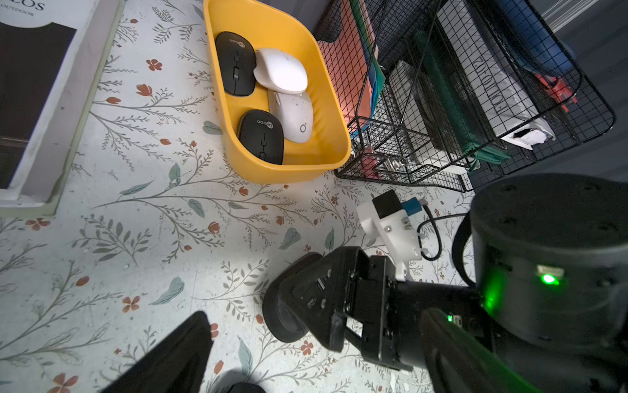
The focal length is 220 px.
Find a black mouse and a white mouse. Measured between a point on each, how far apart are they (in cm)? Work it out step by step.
Black mouse: at (234, 49), depth ≈ 29.4 cm
White mouse: at (280, 72), depth ≈ 27.9 cm
Difference across the image ≈ 7.4 cm
Depth difference = 29.4 − 27.9 = 1.5 cm
Straight-line distance = √(difference across the image² + depth difference²) = √(7.4² + 1.5²) = 7.6 cm
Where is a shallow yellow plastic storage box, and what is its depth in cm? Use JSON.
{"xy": [269, 28], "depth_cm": 33.3}
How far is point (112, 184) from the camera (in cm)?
20.7
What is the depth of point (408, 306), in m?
0.148
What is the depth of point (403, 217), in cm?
19.7
